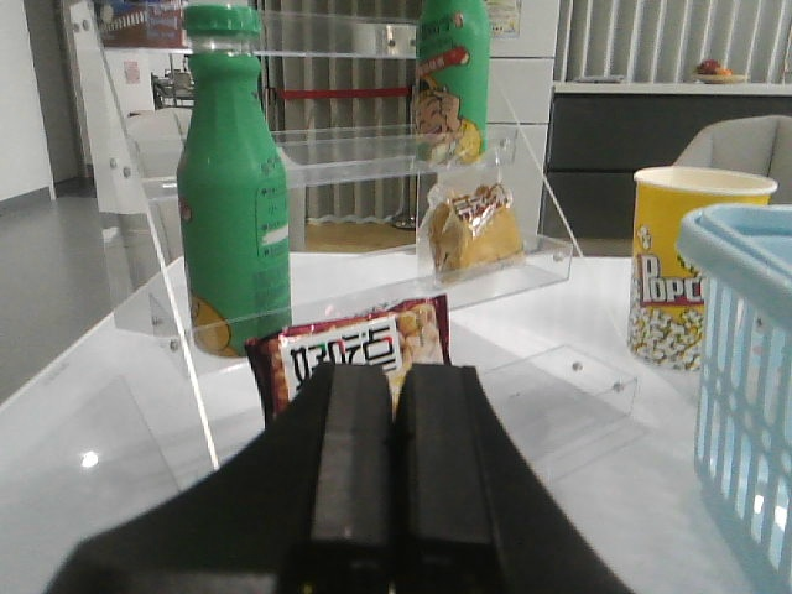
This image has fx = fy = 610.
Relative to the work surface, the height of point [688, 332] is 43 millimeters.
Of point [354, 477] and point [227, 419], point [227, 419] is lower.
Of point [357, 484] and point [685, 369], point [685, 369] is lower.
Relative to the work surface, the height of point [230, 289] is 147 millimeters.
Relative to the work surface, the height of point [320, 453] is 228 millimeters.
